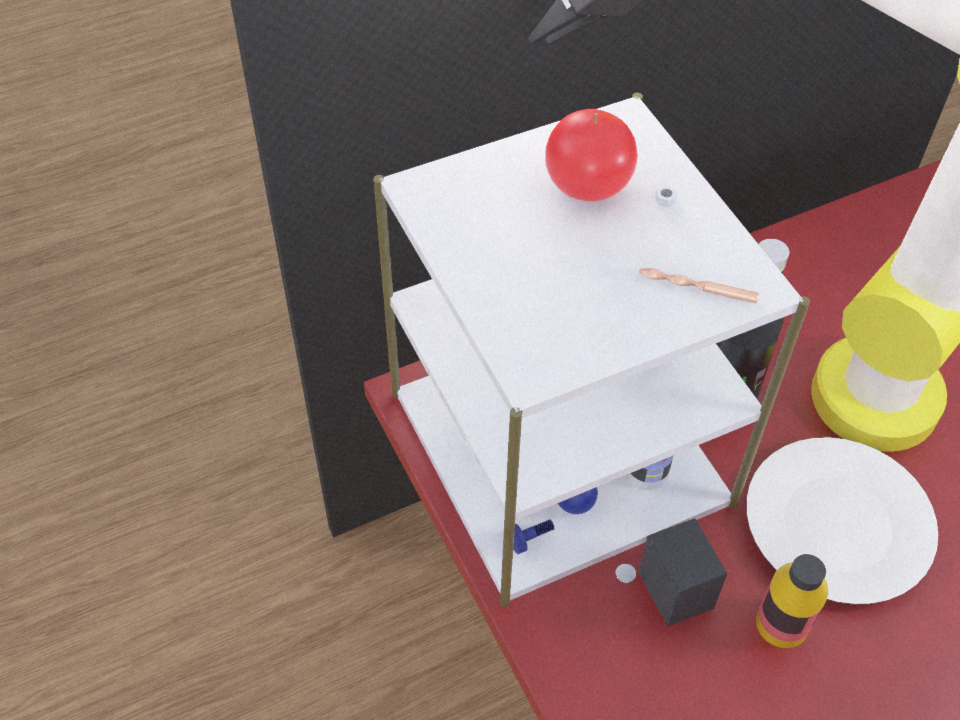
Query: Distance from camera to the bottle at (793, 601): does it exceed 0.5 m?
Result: yes
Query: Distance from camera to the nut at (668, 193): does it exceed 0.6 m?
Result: yes
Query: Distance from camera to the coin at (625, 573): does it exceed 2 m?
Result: no
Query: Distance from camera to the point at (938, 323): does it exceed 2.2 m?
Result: no
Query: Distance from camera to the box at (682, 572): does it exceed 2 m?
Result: no
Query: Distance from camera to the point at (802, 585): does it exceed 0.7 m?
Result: yes
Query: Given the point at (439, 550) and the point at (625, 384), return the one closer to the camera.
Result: the point at (625, 384)
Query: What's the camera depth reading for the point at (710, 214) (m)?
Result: 1.034 m
